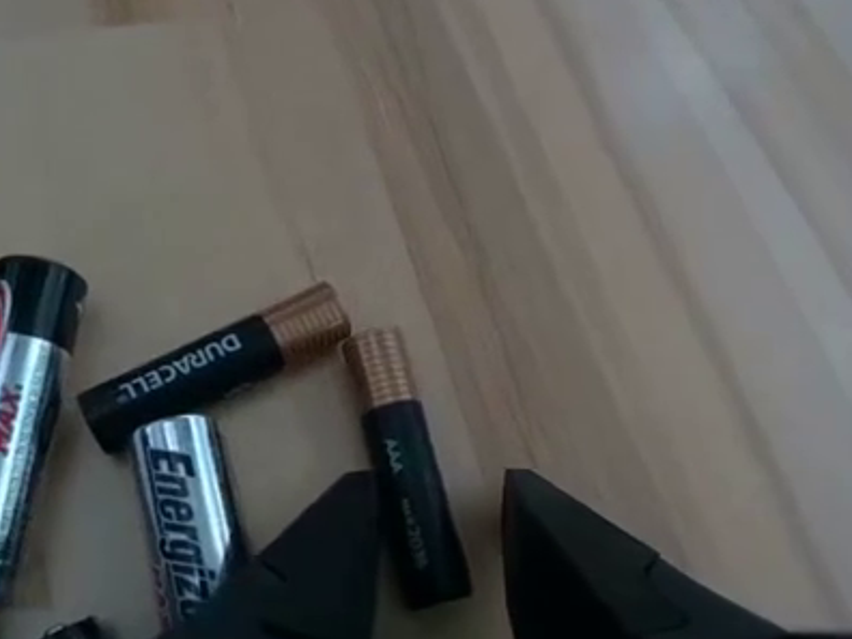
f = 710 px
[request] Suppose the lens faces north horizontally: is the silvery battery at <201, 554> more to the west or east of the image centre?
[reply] west
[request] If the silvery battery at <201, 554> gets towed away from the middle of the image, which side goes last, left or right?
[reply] right
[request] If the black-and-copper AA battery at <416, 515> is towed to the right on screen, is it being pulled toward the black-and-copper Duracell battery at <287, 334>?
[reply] no
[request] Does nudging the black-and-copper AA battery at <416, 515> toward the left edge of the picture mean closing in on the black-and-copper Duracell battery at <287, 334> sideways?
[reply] yes
